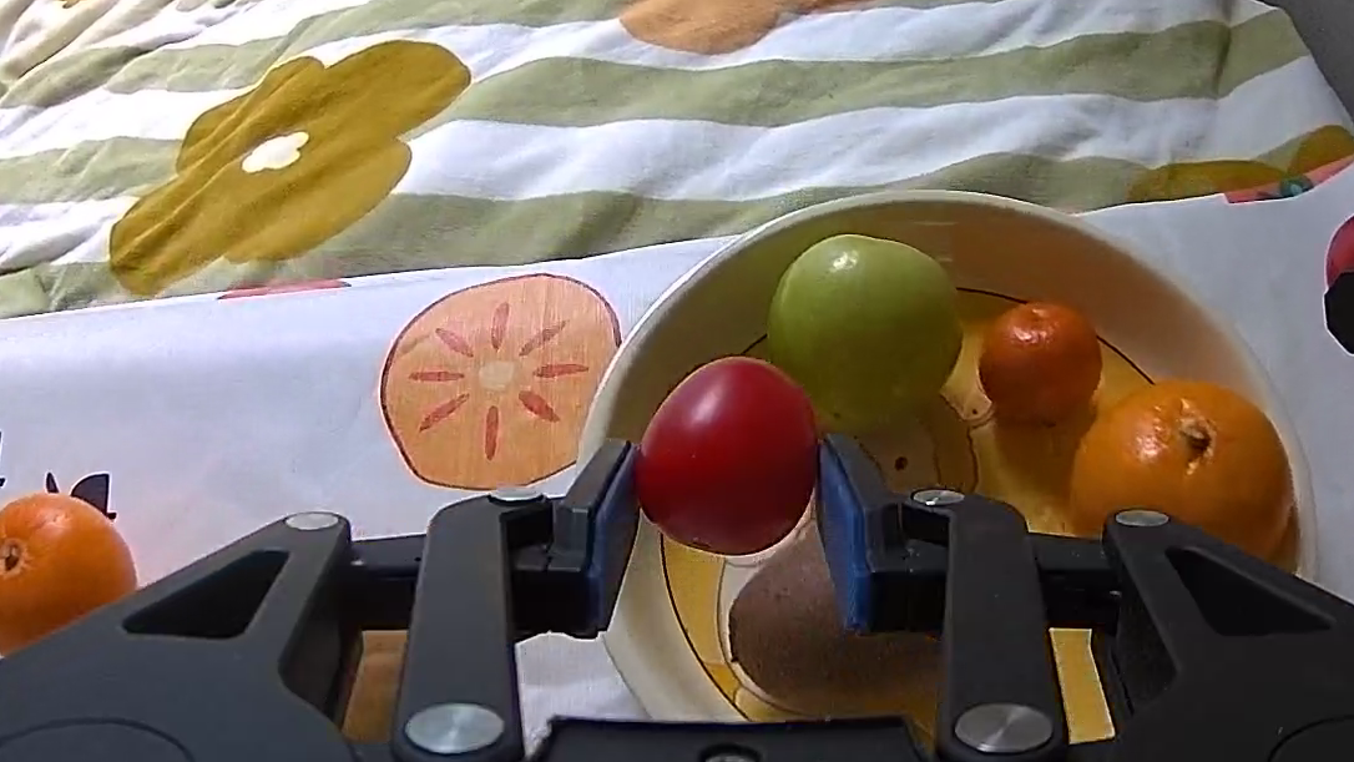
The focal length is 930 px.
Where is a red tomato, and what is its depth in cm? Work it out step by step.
Position in the image: (728, 468)
Edges: (699, 549), (762, 361)
Apparent size = sqrt((762 - 699)**2 + (549 - 361)**2) = 198 px
True size ~ 3.2 cm
Distance = focal length * true size / apparent size = 930 * 3.2 / 198 = 15.0 cm
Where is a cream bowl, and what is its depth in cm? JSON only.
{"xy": [1156, 319], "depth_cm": 26.9}
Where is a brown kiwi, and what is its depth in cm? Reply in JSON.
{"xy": [809, 632], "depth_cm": 19.9}
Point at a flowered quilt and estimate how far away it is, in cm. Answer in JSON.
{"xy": [620, 8], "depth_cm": 73.1}
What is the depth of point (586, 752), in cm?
6.1
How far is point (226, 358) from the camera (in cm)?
29.9
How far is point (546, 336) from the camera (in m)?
0.303
